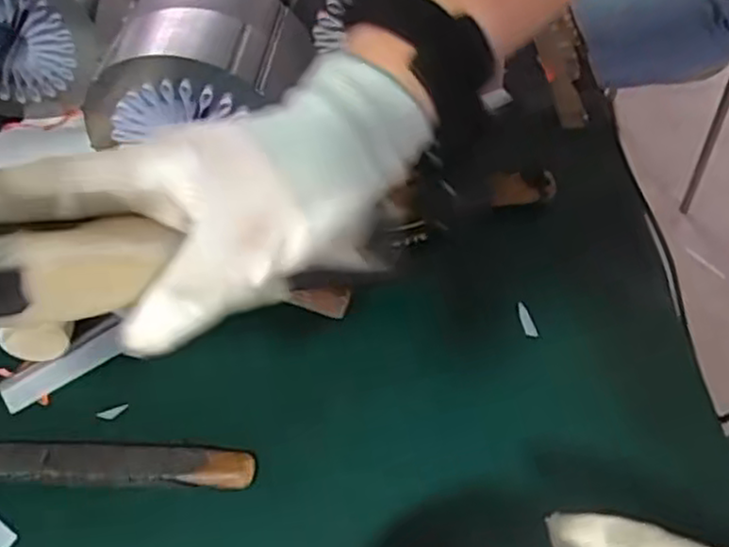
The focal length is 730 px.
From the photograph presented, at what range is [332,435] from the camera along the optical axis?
502mm

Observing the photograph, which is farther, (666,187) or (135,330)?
(666,187)

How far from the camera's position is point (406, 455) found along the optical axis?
49.8 cm

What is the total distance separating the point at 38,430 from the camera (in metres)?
0.484

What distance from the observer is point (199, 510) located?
1.498ft

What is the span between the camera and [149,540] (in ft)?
1.478

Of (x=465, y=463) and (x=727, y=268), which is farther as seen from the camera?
(x=727, y=268)

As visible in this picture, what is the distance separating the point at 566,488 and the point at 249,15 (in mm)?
396

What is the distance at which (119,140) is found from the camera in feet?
1.766

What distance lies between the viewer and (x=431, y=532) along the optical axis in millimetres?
461

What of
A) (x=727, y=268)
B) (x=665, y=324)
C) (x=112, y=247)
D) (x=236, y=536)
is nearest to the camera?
(x=112, y=247)

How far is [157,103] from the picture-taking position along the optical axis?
0.514m

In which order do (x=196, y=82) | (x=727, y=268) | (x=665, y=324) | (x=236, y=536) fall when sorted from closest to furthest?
(x=236, y=536), (x=196, y=82), (x=665, y=324), (x=727, y=268)

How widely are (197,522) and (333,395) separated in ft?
0.406

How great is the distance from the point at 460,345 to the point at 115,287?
0.342m

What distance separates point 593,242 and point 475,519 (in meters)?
0.280

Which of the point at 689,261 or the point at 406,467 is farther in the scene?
the point at 689,261

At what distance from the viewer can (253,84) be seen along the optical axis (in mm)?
502

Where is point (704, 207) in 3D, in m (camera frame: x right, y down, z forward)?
(0.800, -0.157, 1.757)

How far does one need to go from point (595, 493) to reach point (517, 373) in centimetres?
9.9

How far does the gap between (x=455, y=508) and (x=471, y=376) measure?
3.97 inches

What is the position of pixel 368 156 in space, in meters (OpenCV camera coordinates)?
(0.001, -0.045, 0.281)

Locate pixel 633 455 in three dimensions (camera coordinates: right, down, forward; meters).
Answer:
(0.184, 0.125, 0.509)
